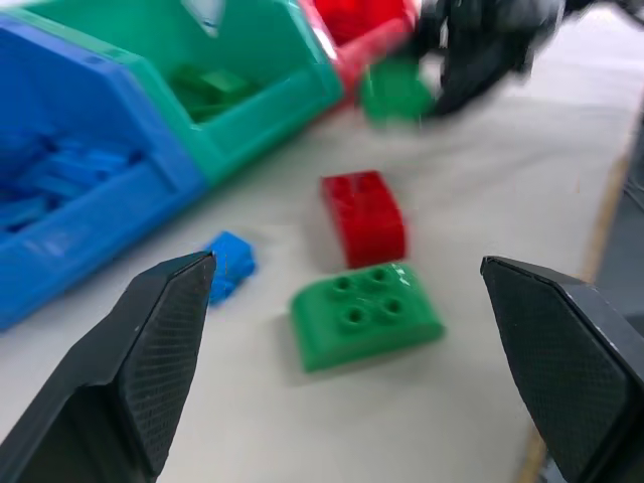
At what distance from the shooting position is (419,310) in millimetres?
157

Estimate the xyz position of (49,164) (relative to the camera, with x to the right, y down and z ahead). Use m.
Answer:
(-0.156, -0.045, 0.225)

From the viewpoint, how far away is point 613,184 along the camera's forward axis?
0.231 metres

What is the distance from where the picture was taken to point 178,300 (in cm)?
7.7

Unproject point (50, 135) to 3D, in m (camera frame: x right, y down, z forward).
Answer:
(-0.181, -0.072, 0.261)

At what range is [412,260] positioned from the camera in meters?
0.195

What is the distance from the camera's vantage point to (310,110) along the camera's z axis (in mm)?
248

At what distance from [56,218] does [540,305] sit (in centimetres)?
17.4

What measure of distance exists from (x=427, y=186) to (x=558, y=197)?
75 mm

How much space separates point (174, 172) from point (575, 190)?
222 mm

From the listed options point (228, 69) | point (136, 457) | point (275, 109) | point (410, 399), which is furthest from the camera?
point (228, 69)

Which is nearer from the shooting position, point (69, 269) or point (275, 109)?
point (69, 269)

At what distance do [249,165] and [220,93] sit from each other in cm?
5.5

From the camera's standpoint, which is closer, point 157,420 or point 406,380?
point 157,420

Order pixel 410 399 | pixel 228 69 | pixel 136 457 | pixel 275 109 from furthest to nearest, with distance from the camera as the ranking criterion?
pixel 228 69, pixel 275 109, pixel 410 399, pixel 136 457

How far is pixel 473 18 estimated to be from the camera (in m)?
0.220

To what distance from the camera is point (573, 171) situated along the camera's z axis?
0.241 meters

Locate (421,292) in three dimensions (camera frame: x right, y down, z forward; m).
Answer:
(0.041, 0.020, 0.164)

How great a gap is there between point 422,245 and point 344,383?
0.084 m

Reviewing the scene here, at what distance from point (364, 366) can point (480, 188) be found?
0.437ft

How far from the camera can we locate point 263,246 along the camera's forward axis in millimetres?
207

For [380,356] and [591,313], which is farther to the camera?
[380,356]

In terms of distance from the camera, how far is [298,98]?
0.242m
